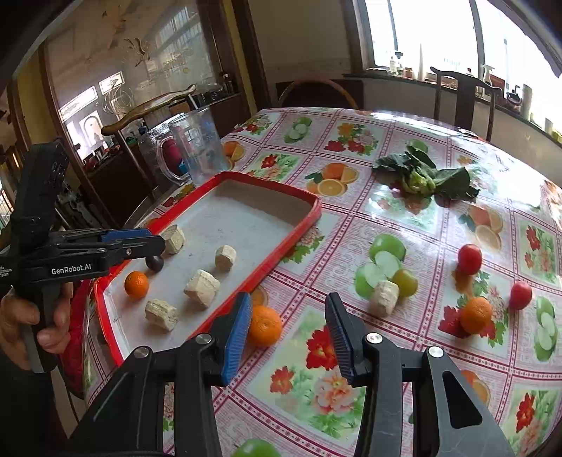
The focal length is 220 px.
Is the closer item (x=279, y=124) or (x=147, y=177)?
(x=279, y=124)

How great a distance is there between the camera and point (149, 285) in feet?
0.802

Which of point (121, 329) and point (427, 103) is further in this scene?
point (427, 103)

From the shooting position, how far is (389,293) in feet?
0.542

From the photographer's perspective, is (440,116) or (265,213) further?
(440,116)

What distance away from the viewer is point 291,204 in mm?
287

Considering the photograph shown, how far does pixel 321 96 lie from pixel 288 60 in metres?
0.425

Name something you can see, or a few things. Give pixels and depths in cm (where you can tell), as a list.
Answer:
- green fruit (405, 282): 17.1 cm
- tangerine (263, 324): 16.2 cm
- red-rimmed tray (281, 249): 21.9 cm
- pale chunk (384, 298): 16.3 cm
- dark round fruit (155, 263): 25.0 cm
- clear glass mug (197, 150)

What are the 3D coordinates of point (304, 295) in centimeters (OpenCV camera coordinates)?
(1.7, 5.2, 20.6)

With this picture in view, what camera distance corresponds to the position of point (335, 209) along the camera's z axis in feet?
0.920

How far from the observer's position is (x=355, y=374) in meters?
0.064

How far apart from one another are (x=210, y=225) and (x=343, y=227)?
18.7cm

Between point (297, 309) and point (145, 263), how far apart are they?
23.7 cm

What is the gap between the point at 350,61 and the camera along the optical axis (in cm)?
109.2

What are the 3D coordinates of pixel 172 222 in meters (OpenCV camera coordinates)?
(-0.184, -0.032, 0.315)

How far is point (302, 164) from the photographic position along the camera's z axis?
1.225ft

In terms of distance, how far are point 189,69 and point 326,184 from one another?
4.916ft

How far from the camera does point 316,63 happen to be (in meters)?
1.236
